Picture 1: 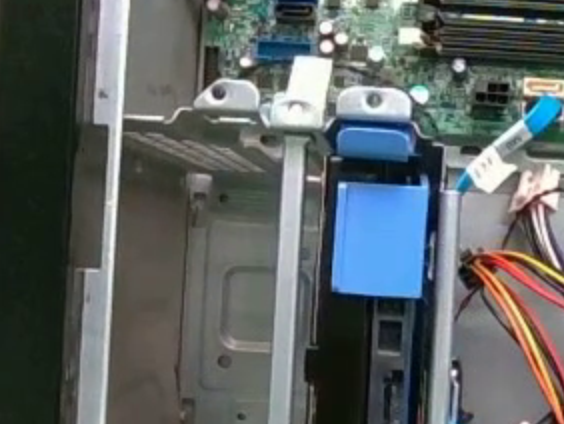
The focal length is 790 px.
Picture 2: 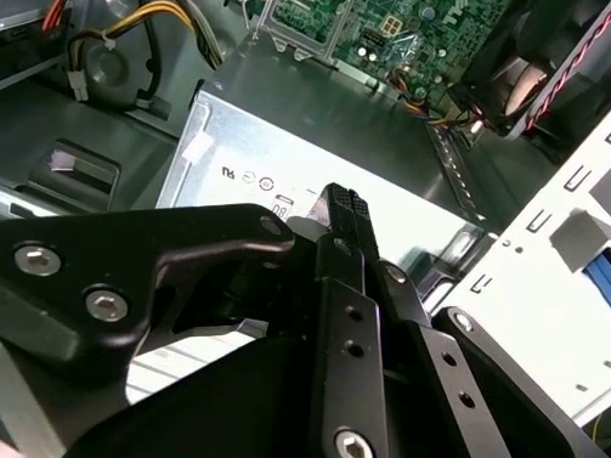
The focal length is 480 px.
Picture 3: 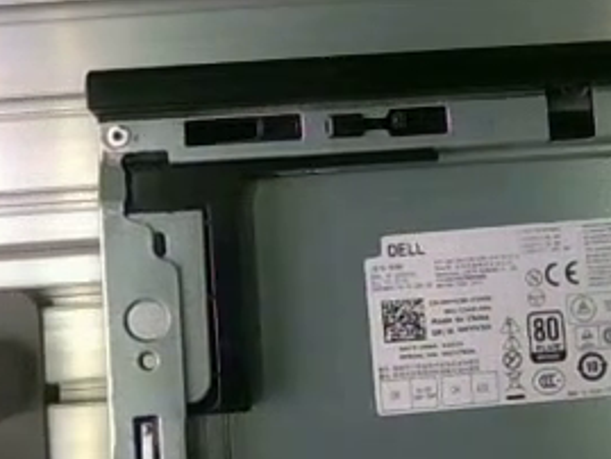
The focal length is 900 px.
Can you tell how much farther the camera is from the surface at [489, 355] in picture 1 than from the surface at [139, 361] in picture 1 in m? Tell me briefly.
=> 0.048m, approximately.
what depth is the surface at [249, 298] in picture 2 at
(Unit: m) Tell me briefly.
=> Looks like 0.111m.
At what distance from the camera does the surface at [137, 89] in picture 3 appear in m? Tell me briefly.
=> 0.203m.
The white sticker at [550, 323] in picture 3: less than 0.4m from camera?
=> yes
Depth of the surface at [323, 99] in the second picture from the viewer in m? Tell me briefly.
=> Looks like 0.261m.
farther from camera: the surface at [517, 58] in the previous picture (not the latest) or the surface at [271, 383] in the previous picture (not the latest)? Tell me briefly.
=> Probably the surface at [517, 58] in the previous picture (not the latest).
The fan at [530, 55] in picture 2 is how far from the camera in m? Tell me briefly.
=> It's roughly 0.214m from the lens.
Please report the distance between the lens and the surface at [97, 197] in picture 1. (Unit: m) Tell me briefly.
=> Maybe 0.182m.
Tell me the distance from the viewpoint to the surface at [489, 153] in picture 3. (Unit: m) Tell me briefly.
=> It's 0.214m away.
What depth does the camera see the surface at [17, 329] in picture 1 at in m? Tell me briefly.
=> 0.177m from the camera.
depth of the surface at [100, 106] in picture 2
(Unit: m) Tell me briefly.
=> I'd say 0.347m.
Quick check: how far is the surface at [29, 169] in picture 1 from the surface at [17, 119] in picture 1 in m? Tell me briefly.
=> approx 0.011m
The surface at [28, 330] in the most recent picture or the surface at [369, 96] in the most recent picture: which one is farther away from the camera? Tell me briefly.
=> Looks like the surface at [28, 330] in the most recent picture.
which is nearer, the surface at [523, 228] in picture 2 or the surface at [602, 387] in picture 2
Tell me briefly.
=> The surface at [523, 228] in picture 2 is closer to the camera.
